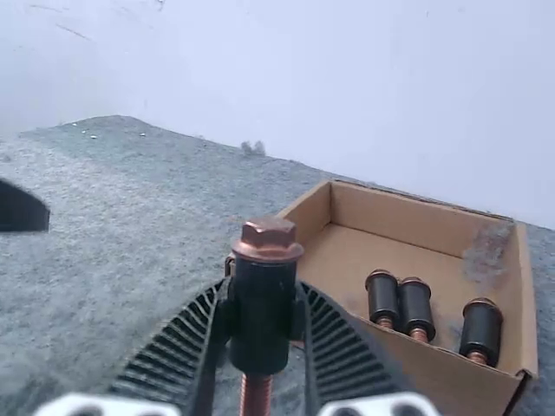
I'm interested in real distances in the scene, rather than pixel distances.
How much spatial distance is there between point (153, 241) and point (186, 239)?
0.028m

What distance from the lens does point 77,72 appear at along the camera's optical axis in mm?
719

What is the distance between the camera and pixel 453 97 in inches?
15.68

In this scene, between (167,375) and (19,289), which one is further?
(19,289)

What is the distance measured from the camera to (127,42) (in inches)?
24.54

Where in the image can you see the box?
[512,303]

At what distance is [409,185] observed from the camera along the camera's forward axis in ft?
1.496

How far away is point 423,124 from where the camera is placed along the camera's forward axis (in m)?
0.423

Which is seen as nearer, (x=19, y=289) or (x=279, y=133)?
(x=19, y=289)

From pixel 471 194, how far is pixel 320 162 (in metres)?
0.179

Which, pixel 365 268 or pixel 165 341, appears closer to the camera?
pixel 165 341

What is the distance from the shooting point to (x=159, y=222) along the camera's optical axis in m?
0.369

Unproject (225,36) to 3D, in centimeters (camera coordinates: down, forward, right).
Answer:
(-22.3, 52.0, -6.4)

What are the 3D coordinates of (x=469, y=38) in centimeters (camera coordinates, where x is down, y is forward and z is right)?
(-15.9, 37.4, 18.6)

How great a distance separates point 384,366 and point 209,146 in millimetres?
520

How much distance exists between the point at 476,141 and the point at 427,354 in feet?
0.941

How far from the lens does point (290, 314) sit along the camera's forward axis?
0.121 meters

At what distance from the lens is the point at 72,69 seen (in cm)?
72.7
